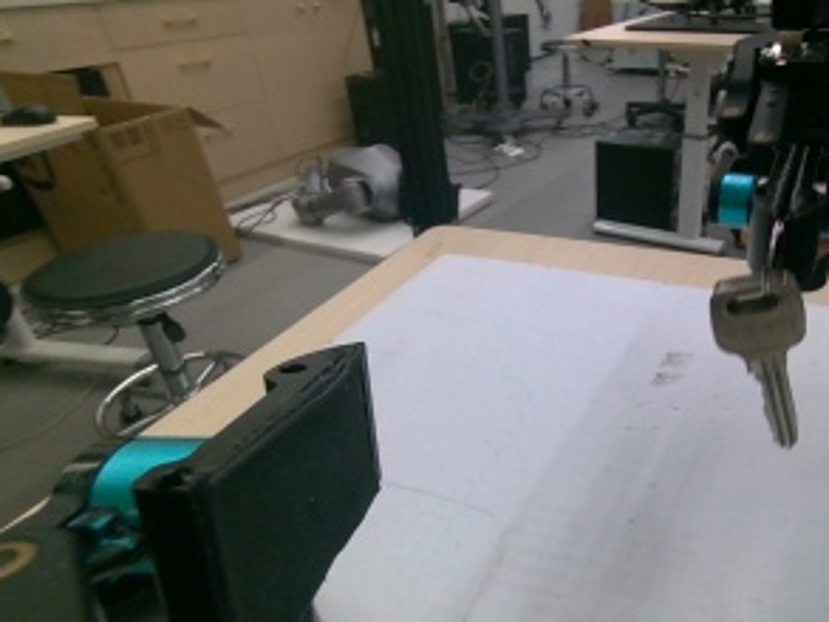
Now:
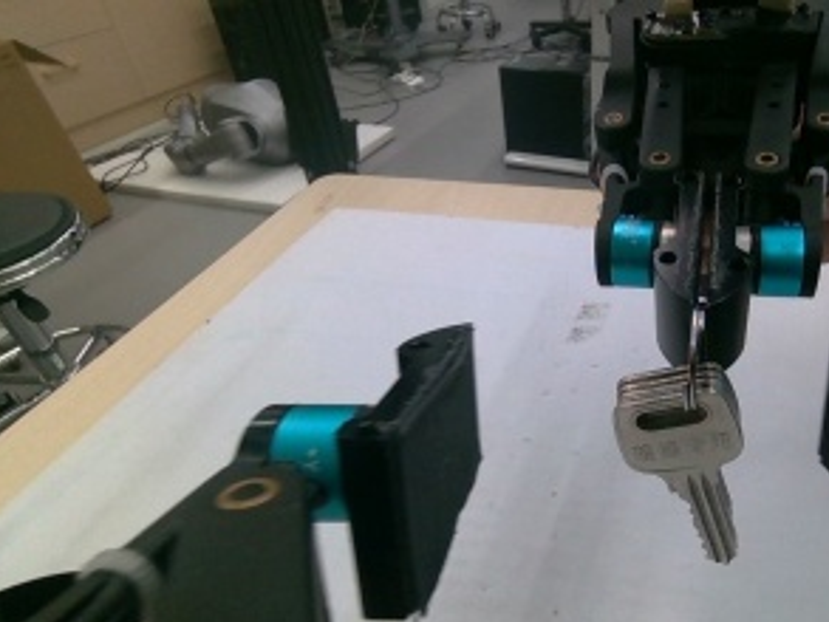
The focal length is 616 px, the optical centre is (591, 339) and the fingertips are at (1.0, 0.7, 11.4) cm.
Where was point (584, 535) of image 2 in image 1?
[658, 561]
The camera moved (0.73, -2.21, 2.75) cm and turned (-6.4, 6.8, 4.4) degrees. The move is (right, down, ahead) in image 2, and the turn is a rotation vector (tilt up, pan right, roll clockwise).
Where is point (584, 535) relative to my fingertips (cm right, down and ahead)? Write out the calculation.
Match in image 1: (658, 561)
Lens distortion: small
Corrected for the turn = (658, 561) rotated by (6.4, -6.8, -4.4) degrees = (597, 482)
Disparity in y = 482 - 535 = -53 px
Pixels from centre = 482 - 339 = 143 px
Depth = (focal length × move down - pixels from centre × move ahead) / disparity = (616 × (-2.21) - 143 × 2.75) / (-53) = (-1361.36 - 393.25) / (-53) = -1754.61 / (-53) = 33.1 cm
Right of the camera = (x - centre x) × depth / focal length = (584 - 591) × 33.1 / 616 = -0.4 cm
Down from the camera = (y - centre y) × depth / focal length = (535 - 339) × 33.1 / 616 = 10.5 cm
Offset = (right, down, depth) - fingertips = (-0.4, 10.5, 33.1) - (1.0, 0.7, 11.4) = (-1.4, 9.8, 21.7) cm
Would the fingertips close on that exact spot? no
